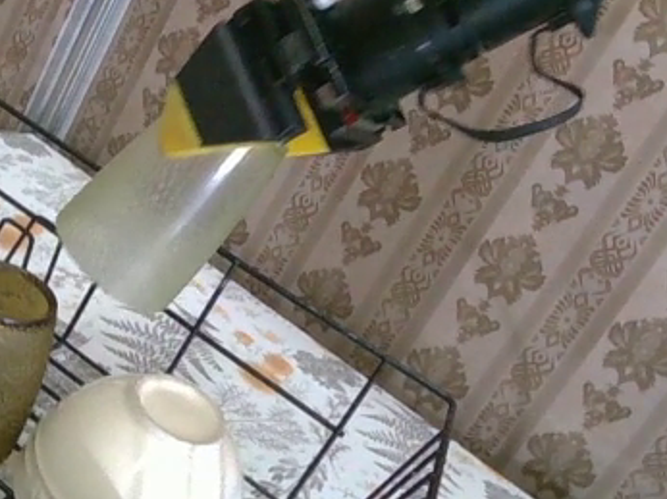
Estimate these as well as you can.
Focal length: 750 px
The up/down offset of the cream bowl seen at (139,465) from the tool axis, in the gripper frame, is 17.8 cm down.
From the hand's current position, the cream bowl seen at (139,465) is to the left.
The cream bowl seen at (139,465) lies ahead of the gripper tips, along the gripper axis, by 17.4 cm.
